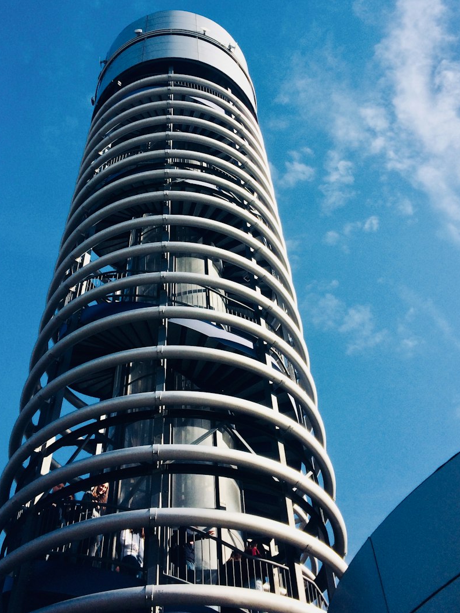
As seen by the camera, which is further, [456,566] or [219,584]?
[219,584]

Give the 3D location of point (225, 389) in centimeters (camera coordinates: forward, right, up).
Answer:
(1796, -12, -215)

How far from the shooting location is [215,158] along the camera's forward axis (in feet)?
69.8

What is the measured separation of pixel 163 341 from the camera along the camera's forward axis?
1536 cm

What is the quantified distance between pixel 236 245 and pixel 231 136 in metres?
3.92

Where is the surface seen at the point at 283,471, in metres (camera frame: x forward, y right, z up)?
(14.06, 1.09, -3.35)

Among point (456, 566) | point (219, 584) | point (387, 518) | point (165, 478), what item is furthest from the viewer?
point (165, 478)

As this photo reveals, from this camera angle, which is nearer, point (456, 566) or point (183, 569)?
point (456, 566)

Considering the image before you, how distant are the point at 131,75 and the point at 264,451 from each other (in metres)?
17.2

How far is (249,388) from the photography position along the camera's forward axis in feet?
58.2

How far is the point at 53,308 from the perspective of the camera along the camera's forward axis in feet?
63.2

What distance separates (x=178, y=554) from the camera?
44.2 ft

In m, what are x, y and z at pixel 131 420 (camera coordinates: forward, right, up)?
(15.11, -2.14, -2.49)

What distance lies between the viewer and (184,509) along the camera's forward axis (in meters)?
12.1

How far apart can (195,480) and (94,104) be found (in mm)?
20354

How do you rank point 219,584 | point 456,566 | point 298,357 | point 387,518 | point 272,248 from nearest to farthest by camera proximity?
point 456,566, point 387,518, point 219,584, point 298,357, point 272,248

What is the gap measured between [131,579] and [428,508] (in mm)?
5522

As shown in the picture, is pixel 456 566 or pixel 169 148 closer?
pixel 456 566

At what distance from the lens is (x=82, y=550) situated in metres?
14.2

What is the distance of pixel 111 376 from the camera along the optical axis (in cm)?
2001

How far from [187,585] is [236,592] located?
2.66 feet

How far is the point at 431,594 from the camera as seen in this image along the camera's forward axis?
27.6ft

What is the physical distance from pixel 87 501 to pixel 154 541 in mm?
2974
